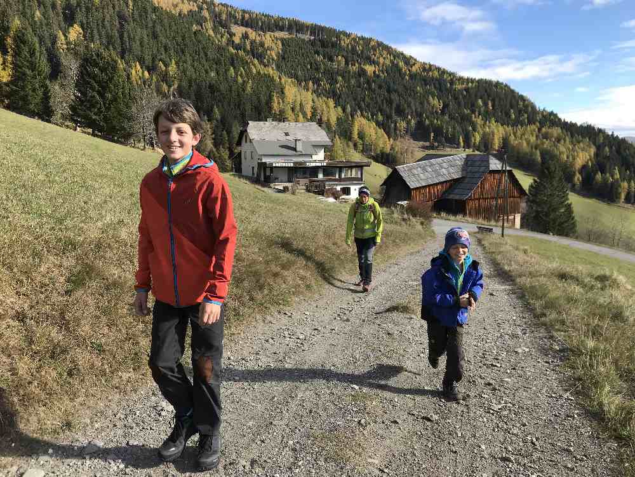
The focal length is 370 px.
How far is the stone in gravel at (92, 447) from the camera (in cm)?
353.1
